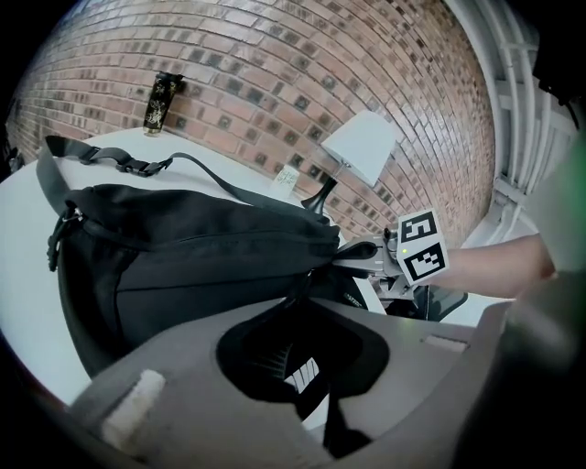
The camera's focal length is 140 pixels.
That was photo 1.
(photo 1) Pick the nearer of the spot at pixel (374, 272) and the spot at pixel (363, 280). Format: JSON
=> {"estimate": "spot at pixel (374, 272)"}
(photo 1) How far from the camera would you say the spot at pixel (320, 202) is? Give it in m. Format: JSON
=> {"estimate_m": 0.480}
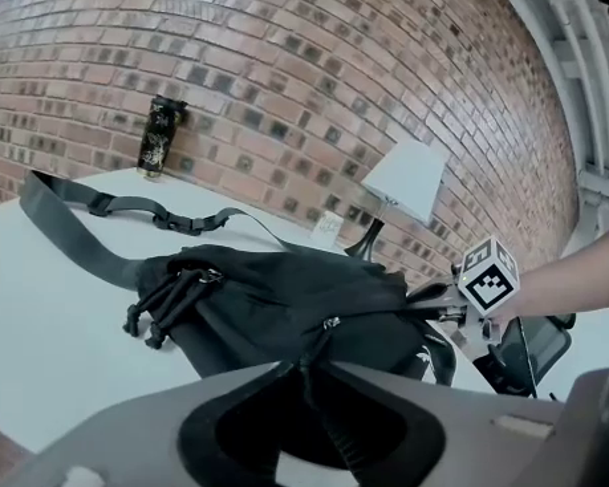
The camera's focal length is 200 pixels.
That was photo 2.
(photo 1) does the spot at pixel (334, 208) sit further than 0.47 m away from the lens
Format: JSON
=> {"estimate": true}
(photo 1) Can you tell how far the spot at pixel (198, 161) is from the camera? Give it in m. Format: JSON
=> {"estimate_m": 0.204}
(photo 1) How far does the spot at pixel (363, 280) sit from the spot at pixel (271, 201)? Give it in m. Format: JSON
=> {"estimate_m": 0.298}
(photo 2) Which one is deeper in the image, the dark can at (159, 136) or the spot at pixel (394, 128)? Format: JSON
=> {"estimate": "spot at pixel (394, 128)"}
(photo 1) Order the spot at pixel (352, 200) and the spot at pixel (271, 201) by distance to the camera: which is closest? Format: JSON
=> {"estimate": "spot at pixel (271, 201)"}
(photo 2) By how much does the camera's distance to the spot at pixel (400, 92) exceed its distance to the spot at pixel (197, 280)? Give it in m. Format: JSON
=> {"estimate_m": 0.398}
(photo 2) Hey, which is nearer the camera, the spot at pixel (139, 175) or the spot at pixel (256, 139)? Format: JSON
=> {"estimate": "spot at pixel (139, 175)"}
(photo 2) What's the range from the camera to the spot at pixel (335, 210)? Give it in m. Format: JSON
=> {"estimate_m": 0.645}
